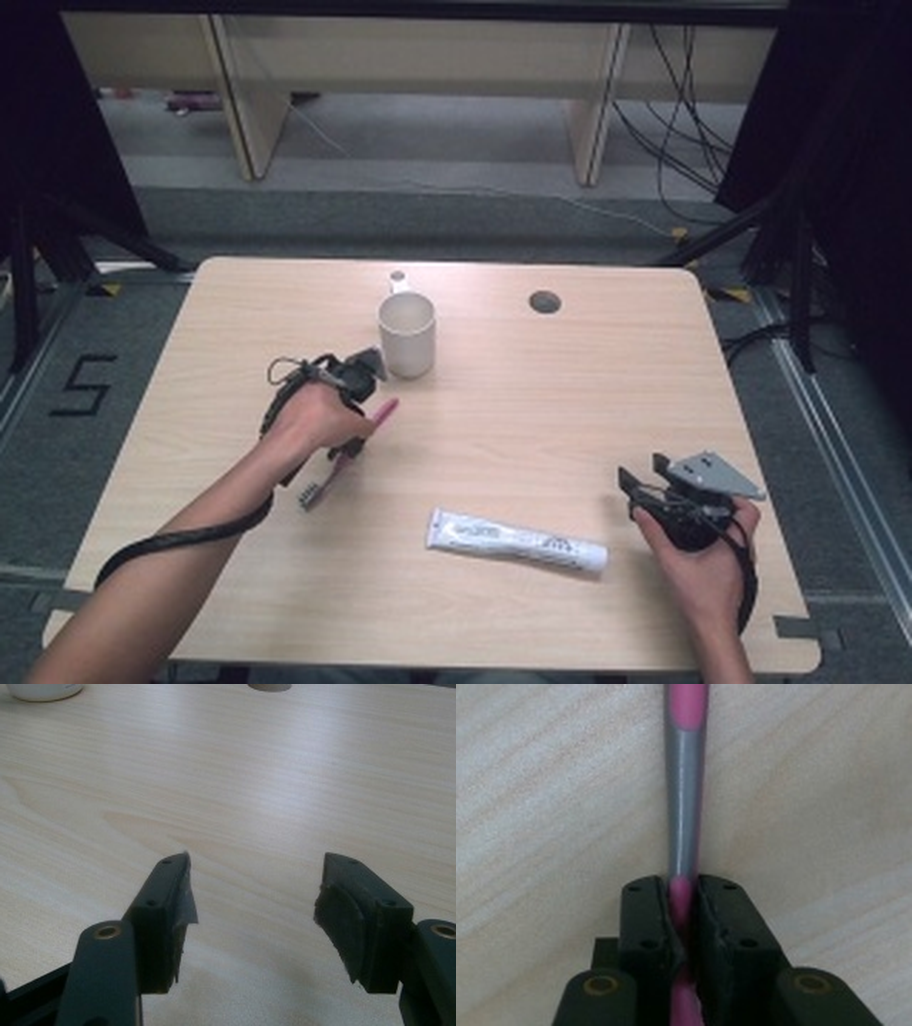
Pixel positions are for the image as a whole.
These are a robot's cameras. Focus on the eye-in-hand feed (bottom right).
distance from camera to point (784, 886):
11 centimetres.
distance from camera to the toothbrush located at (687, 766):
8 centimetres.
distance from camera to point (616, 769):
11 centimetres.
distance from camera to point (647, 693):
10 centimetres.
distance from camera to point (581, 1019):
6 centimetres.
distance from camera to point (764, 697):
11 centimetres.
